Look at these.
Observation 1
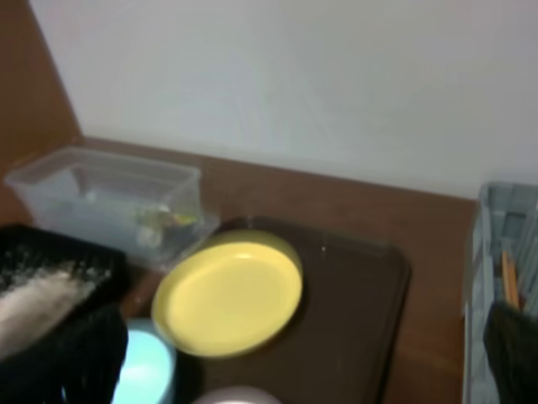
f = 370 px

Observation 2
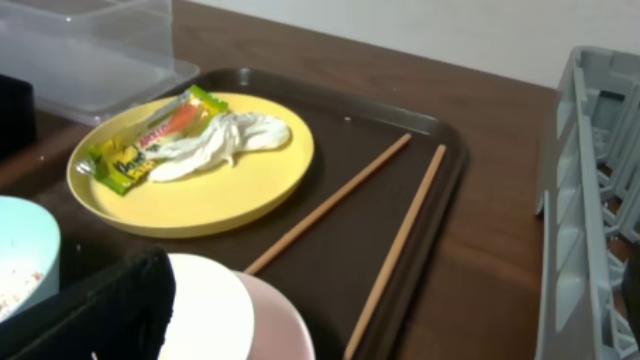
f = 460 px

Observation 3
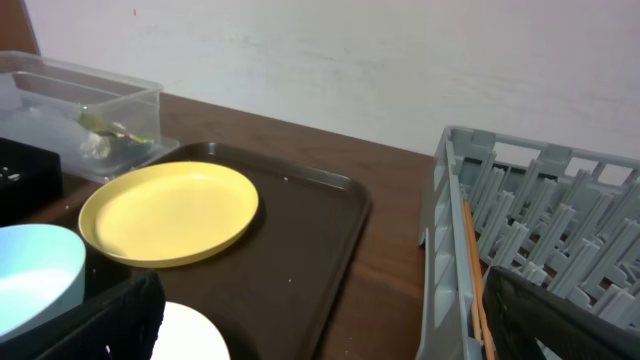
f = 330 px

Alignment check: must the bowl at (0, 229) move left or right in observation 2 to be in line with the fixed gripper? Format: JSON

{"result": "right"}

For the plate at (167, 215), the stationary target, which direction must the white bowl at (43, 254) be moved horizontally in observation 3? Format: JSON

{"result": "right"}

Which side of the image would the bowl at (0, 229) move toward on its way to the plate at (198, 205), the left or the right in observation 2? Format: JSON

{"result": "right"}

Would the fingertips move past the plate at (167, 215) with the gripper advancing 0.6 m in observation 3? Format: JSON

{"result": true}

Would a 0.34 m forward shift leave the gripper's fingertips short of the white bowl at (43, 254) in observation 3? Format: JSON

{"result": false}

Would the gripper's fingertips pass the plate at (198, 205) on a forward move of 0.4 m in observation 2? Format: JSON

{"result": true}

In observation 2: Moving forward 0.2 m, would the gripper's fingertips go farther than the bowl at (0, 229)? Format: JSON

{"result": true}

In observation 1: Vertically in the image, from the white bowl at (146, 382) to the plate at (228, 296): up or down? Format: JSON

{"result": "up"}

